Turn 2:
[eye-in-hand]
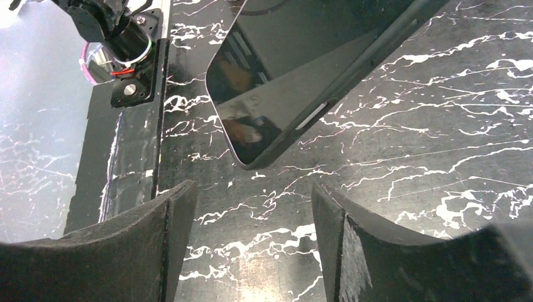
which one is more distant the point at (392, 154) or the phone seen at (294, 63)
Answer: The point at (392, 154).
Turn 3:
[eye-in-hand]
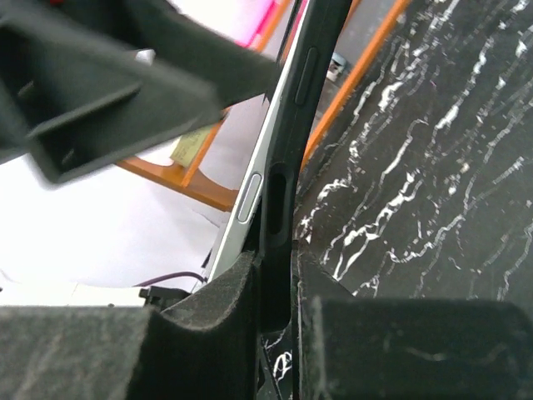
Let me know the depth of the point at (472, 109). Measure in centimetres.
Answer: 31.8 centimeters.
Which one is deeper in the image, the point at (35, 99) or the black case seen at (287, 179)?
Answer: The point at (35, 99).
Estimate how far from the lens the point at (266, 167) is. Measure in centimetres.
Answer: 11.7 centimeters.
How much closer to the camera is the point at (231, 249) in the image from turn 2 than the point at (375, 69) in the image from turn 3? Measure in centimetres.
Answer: 21.1 centimeters.
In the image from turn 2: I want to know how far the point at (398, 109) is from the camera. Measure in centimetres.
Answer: 31.3 centimeters.
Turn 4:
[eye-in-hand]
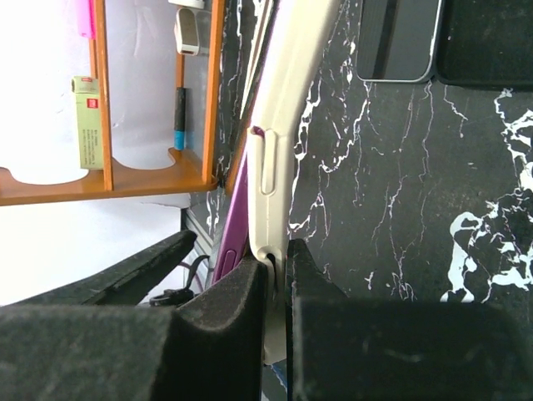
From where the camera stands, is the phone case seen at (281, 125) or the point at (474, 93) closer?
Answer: The phone case seen at (281, 125).
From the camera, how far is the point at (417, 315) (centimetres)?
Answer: 3.2 centimeters.
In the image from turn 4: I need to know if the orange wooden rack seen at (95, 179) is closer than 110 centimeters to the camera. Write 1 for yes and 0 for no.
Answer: 1
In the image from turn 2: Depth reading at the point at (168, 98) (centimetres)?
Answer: 39.7 centimeters.
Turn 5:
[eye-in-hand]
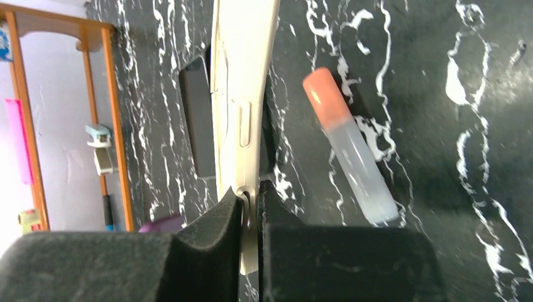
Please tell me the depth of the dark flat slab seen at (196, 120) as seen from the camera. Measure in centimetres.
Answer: 35.9 centimeters.
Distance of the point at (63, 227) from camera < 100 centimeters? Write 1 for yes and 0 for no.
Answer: 1
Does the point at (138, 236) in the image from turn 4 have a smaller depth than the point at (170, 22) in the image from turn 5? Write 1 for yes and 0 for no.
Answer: 0
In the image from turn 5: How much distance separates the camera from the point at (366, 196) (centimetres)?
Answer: 18.7 centimeters.
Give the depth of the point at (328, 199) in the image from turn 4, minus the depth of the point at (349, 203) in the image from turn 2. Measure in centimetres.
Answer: 21.9 centimeters.
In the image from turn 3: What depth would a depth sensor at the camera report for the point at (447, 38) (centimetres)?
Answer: 39.2 centimeters.
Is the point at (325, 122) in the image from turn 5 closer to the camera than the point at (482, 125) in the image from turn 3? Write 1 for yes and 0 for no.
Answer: 1
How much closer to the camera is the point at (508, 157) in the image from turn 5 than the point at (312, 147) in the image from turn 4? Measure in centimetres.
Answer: 19.7 centimeters.
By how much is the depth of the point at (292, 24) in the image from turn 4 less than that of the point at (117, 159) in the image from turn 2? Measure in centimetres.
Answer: 29.2 centimeters.
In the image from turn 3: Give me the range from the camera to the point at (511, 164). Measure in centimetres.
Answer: 26.0 centimeters.
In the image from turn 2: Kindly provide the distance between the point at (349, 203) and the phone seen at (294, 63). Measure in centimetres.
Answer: 6.1 centimeters.
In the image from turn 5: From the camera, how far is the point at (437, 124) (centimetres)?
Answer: 16.4 centimeters.
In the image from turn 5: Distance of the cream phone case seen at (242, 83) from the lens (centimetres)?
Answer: 10.1 centimeters.
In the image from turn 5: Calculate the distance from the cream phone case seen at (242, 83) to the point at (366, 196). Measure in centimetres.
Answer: 12.9 centimeters.
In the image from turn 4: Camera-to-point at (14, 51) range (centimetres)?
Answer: 57.3 centimeters.
